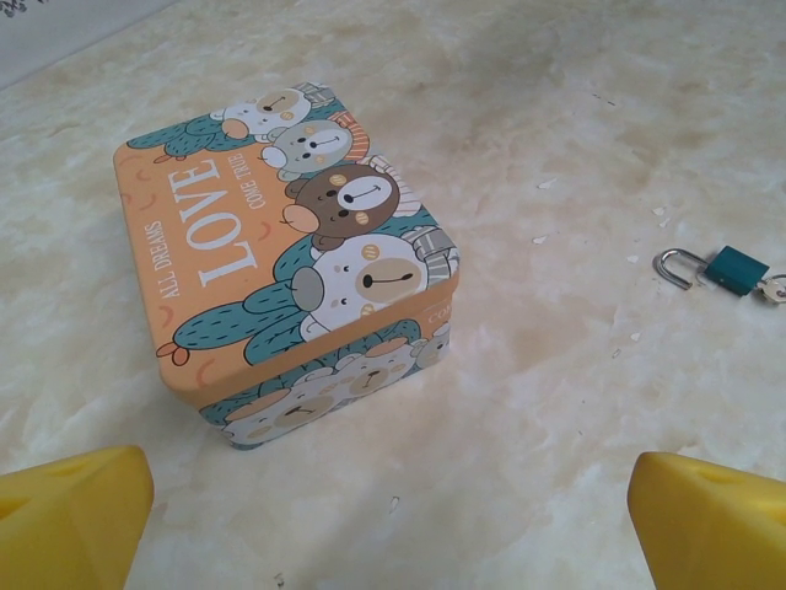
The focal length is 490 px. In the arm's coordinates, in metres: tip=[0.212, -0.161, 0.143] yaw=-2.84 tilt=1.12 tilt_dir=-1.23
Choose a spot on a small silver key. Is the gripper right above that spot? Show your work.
Small silver key: at (774, 289)
Spot straight below the gripper: (408, 581)
Gap right in the picture ≈ 0.206 m
Gap up in the picture ≈ 0.139 m
Picture right, in the arm's axes = (cos(yaw), sin(yaw)) = (cos(-2.84), sin(-2.84)) = (-0.955, -0.297)
Picture up, in the arm's axes = (-sin(yaw), cos(yaw)) = (0.297, -0.955)
Move = gap right × picture right + gap up × picture up = 0.206 × (-0.955, -0.297) + 0.139 × (0.297, -0.955) = (-0.155, -0.194) m
Target = tip + move = (0.212, -0.161) + (-0.155, -0.194) = (0.057, -0.355) m
Length of the move = √((-0.155)² + (-0.194)²) = 0.248 m
Lined up (within 0.02 m)? 0.248 ≥ 0.02, so no
